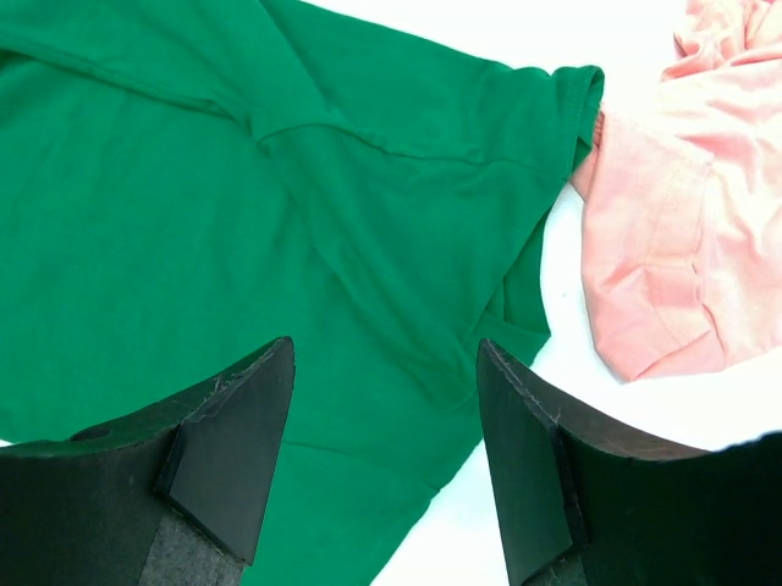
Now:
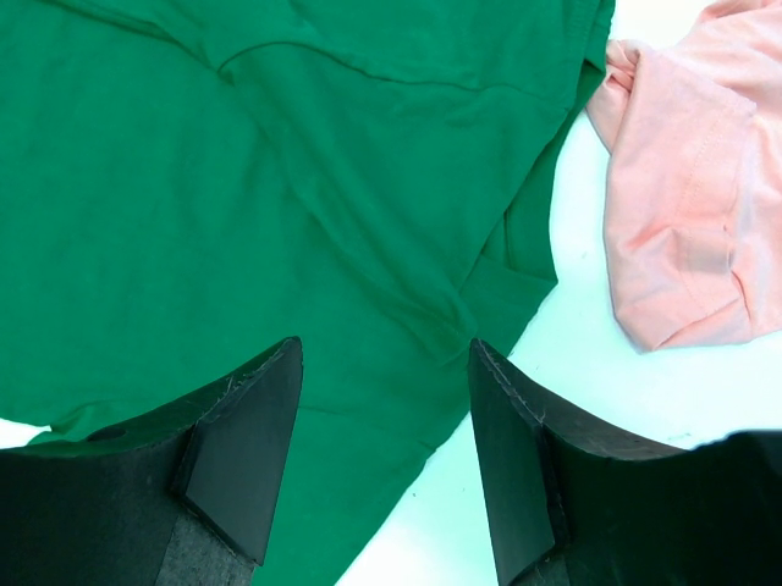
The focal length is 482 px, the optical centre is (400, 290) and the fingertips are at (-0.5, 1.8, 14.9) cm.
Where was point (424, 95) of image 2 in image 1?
[433, 168]
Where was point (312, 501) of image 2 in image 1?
[324, 538]
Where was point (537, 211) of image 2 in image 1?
[532, 272]
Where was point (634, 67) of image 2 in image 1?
[601, 126]
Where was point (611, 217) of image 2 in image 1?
[588, 259]
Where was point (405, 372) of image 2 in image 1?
[412, 417]
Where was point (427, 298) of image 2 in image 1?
[434, 350]
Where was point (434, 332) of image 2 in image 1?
[440, 381]
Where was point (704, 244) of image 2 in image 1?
[674, 281]
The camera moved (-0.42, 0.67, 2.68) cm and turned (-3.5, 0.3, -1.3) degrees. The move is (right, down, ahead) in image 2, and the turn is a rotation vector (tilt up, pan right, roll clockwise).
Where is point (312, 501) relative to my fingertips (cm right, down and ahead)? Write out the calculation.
Match in image 1: (324, 538)
Lens distortion: small
With the camera's turn undone = (324, 538) rotated by (3.5, -0.3, 1.3) degrees = (318, 500)
Disparity in x = 318 - 312 = 6 px, too small to triangulate
Depth by eye ≈ 26.4 cm
Right of the camera = (x - centre x) * depth / focal length = (312 - 400) * 26.4 / 482 = -4.8 cm
Down from the camera = (y - centre y) * depth / focal length = (501 - 290) * 26.4 / 482 = 11.6 cm
Offset = (right, down, depth) - fingertips = (-4.8, 11.6, 26.4) - (-0.5, 1.8, 14.9) = (-4.3, 9.8, 11.5) cm
Would closing now pinch that exact spot? no
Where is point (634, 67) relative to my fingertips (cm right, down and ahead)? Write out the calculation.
Match in image 1: (601, 126)
Lens distortion: small
With the camera's turn undone = (601, 126) rotated by (3.5, -0.3, 1.3) degrees = (607, 98)
Disparity in y = 98 - 67 = 31 px
Pixels from centre = 98 - 290 = -192 px
Depth = (focal length * move down - pixels from centre * move ahead) / disparity = (482 * 0.67 - (-192) * 2.68) / 31 = (322.94 - (-514.56)) / 31 = 837.5 / 31 = 27.0 cm
Right of the camera ≈ 13.3 cm
Down from the camera ≈ -12.6 cm
Offset = (right, down, depth) - fingertips = (13.3, -12.6, 27.0) - (-0.5, 1.8, 14.9) = (13.8, -14.4, 12.1) cm
Would closing now pinch that exact spot? no
